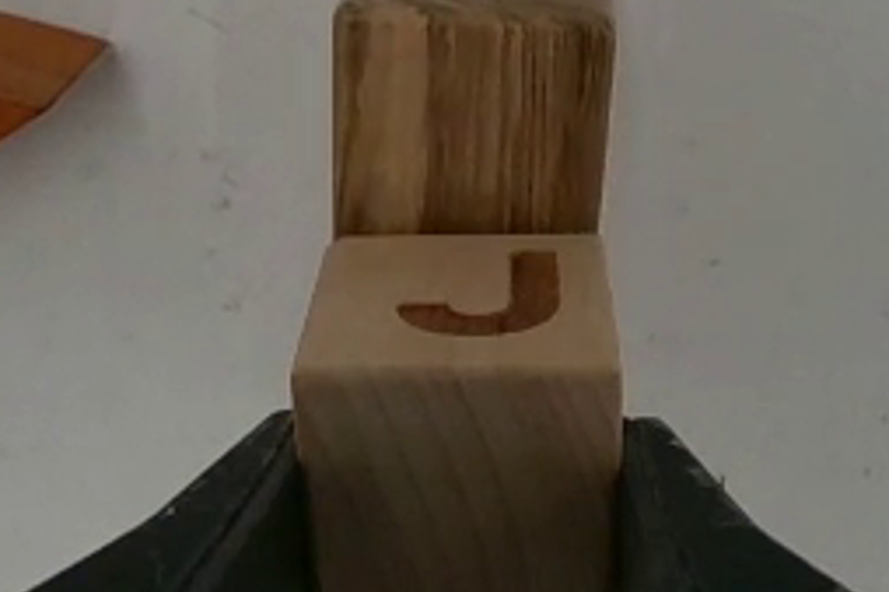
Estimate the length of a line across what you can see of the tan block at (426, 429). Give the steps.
True span ≈ 2.9 cm
Edges: (299, 429), (621, 429)
Span in the image = 621 - 299 = 322 px
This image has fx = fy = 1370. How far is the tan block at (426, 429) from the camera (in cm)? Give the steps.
Depth = focal length × true span / span in the image = 1370 × 2.9 / 322 = 12.3 cm
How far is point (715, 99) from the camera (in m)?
0.189
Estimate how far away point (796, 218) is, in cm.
19.7
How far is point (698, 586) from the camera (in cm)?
9.3
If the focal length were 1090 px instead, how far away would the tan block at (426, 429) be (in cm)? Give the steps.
Depth = focal length × true span / span in the image = 1090 × 2.9 / 322 = 9.8 cm
